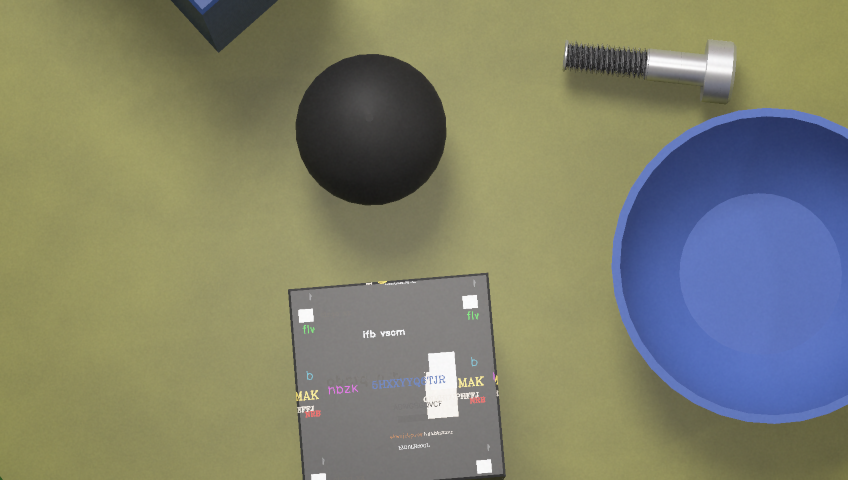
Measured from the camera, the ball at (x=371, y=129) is 99 cm away.
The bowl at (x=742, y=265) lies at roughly 103 cm from the camera.
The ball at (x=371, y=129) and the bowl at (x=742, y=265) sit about 15 cm from each other.
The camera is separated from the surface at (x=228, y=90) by 104 cm.
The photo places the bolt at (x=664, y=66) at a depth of 102 cm.
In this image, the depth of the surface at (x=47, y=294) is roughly 103 cm.
